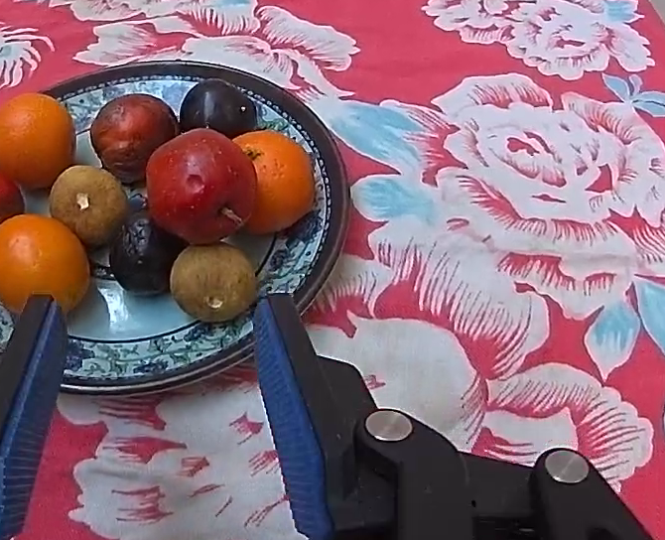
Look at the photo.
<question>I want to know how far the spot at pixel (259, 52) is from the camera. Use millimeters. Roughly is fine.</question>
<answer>273 millimeters</answer>
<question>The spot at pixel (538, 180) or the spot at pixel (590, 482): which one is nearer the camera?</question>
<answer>The spot at pixel (590, 482)</answer>
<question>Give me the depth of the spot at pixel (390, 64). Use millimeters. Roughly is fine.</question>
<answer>271 millimeters</answer>
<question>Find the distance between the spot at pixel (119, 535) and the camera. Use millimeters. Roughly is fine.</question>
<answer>145 millimeters</answer>
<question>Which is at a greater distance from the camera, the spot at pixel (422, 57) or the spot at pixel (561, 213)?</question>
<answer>The spot at pixel (422, 57)</answer>
